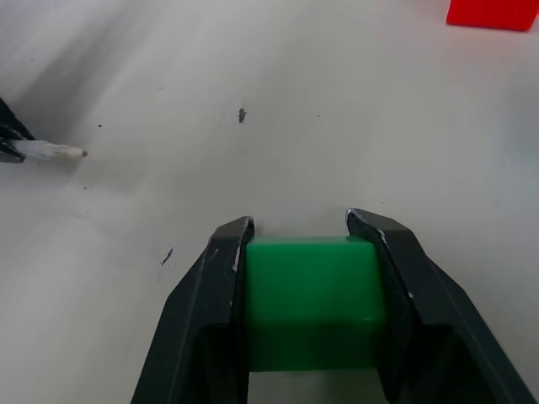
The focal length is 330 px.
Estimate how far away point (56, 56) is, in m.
0.195
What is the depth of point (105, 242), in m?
0.121
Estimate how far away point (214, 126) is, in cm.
13.7
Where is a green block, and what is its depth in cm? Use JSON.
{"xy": [313, 295], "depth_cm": 6.6}
